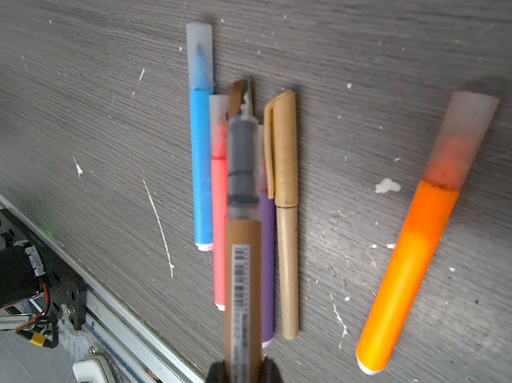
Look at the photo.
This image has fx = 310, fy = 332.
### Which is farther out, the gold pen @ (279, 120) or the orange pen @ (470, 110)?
gold pen

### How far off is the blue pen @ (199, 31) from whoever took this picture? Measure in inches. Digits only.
7.2

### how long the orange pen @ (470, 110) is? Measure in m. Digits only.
0.130

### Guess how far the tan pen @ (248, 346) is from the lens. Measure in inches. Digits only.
3.2

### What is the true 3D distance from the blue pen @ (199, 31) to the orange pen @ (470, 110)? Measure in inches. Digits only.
5.6

